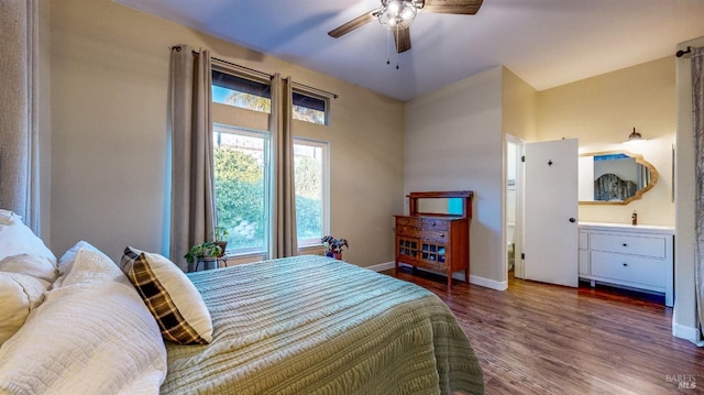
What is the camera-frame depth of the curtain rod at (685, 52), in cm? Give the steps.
Opposite edges: (675, 55), (696, 46)
Real span across the view ≈ 18.6 cm
Span in pixels = √((696 - 675)² + (55 - 46)²) = 23 px
Focal length ≈ 270 px
Distance = focal length × real span / span in pixels = 270 × 18.6 / 23 = 218.3 cm
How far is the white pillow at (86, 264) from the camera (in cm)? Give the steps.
Opposite edges: (53, 287), (129, 282)
Real span across the view ≈ 27.4 cm
Span in pixels = √((129 - 53)² + (287 - 282)²) = 76 px
Distance = focal length × real span / span in pixels = 270 × 27.4 / 76 = 97.3 cm
